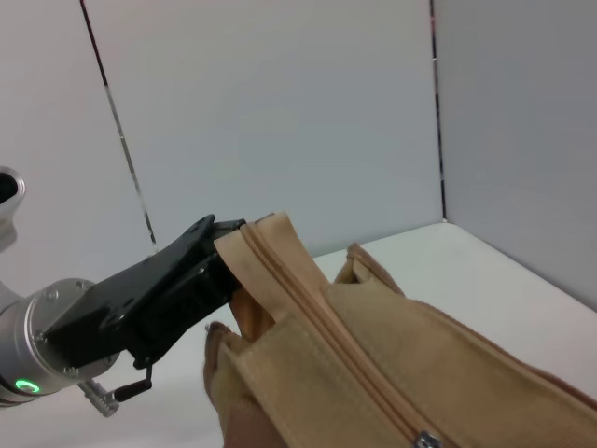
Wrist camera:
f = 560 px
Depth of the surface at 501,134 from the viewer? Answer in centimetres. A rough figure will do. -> ~65 centimetres.
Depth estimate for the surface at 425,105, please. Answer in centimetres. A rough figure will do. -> ~76 centimetres.
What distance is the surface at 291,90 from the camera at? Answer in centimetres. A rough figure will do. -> ~70 centimetres.
